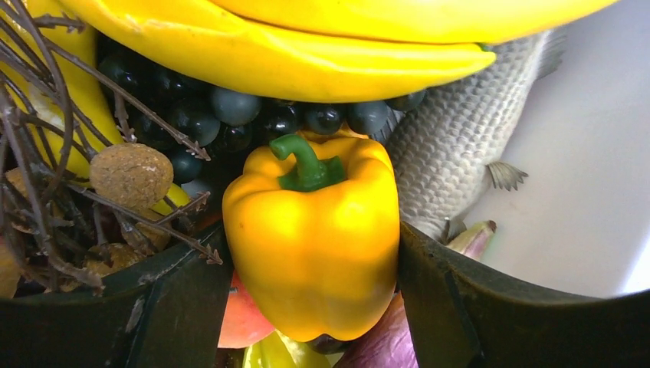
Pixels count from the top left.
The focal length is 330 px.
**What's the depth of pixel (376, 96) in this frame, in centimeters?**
Roughly 8.2 cm from the viewpoint.

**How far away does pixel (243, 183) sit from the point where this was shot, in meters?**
Around 0.113 m.

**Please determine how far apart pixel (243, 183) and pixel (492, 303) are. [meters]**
Roughly 0.080 m.

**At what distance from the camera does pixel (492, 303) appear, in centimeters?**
Close to 6.5 cm.

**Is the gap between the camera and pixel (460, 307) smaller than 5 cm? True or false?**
False.

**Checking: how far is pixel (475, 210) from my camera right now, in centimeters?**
Somewhere near 16.6 cm.

